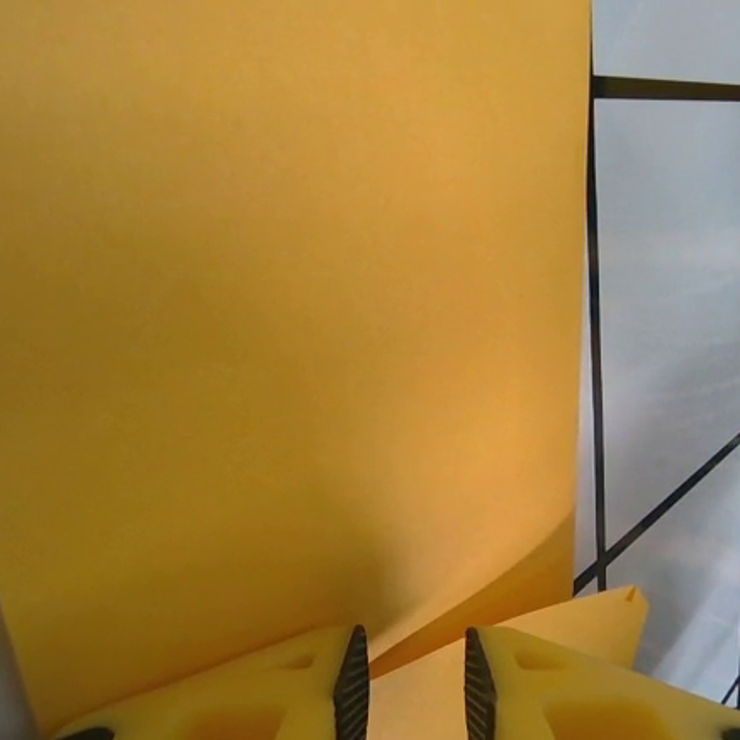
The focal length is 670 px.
### please estimate depth for the orange-yellow sheet at pixel (x=236, y=258)
Report lengths in inches. Round it. Answer in a sentence.
The photo places the orange-yellow sheet at pixel (x=236, y=258) at a depth of 3 inches.

### sideways + vertical offset from gripper axis to the orange-yellow sheet at pixel (x=236, y=258)
Report lengths in inches. Round it. Answer in a sentence.
Lining the jaws up with the orange-yellow sheet at pixel (x=236, y=258) requires a translation of 1 inch left and 2 inches up.

